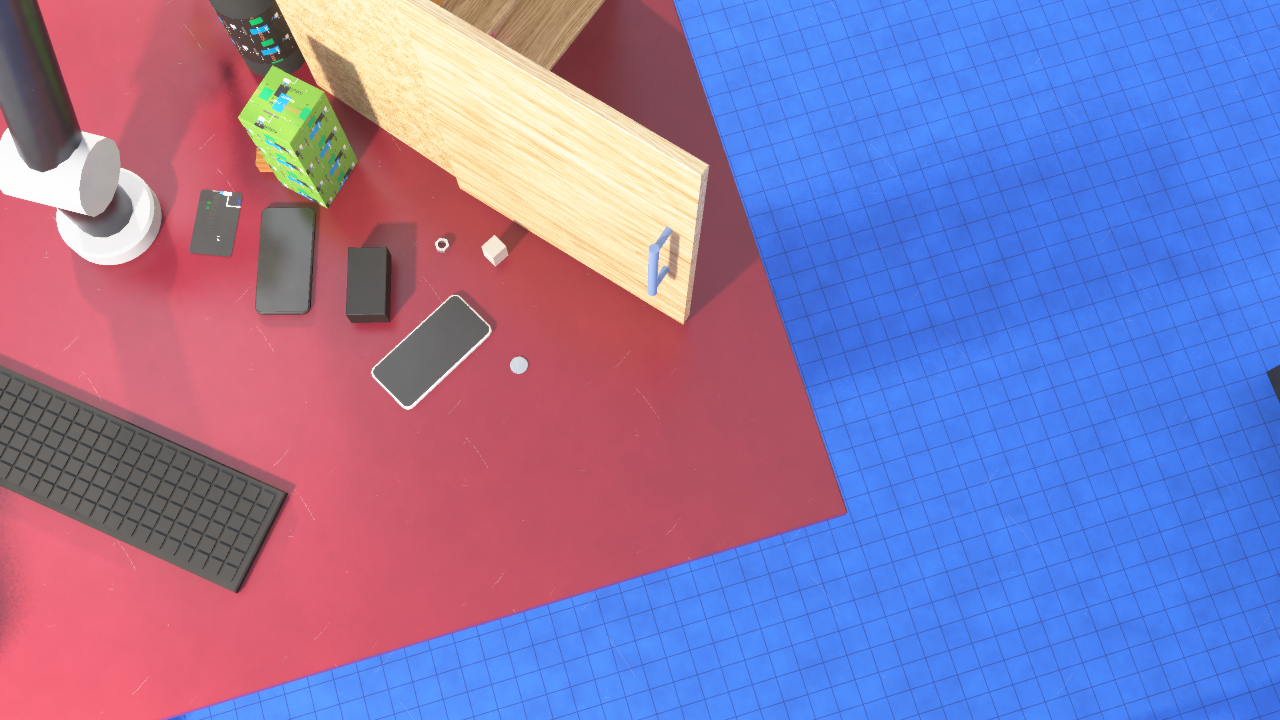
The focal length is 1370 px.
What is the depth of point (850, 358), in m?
2.53
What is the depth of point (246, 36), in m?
1.68
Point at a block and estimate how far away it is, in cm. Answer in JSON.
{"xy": [494, 250], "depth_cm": 168.9}
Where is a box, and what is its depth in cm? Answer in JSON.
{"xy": [299, 136], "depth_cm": 155.8}
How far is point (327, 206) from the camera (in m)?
1.73
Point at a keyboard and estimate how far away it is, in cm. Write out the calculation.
Location: (132, 482)
Opposite edges: (98, 530), (144, 429)
Apparent span = √((144 − 98)² + (530 − 429)²) = 111 px
Real span ≈ 12.9 cm
Distance = focal length × real span / apparent span = 1370 × 12.9 / 111 = 159.2 cm
